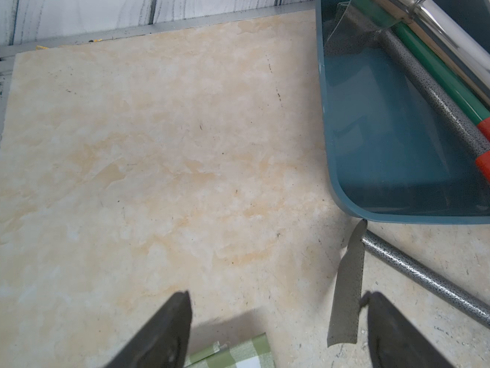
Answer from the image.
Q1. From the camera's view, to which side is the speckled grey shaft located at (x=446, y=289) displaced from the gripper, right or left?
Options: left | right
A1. right

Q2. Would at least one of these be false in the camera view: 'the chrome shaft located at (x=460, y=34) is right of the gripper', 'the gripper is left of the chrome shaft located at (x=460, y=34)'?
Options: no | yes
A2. no

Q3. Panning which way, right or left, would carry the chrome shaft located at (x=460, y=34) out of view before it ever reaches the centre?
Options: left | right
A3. left

